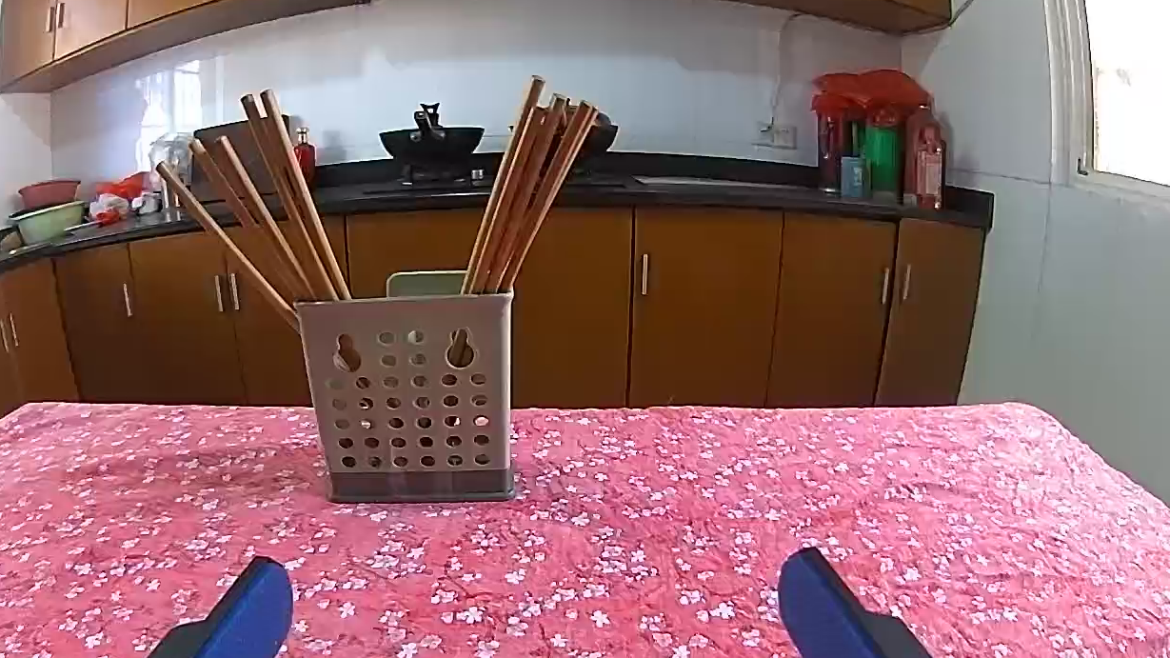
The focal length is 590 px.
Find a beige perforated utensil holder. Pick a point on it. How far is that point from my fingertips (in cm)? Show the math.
Where the fingertips would meet: at (542, 551), depth ≈ 12.9 cm
Beige perforated utensil holder: at (407, 374), depth ≈ 35.8 cm
Ahead = object depth − fingertip depth = 35.8 − 12.9 = 22.9 cm
Right of the fingertips ≈ -8.1 cm
Down from the fingertips ≈ -4.6 cm
Distance = √(ahead² + right² + down²) = √(22.9² + (-8.1)² + (-4.6)²) = 24.7 cm
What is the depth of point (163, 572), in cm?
30.0
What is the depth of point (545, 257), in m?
1.502
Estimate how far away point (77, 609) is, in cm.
25.4
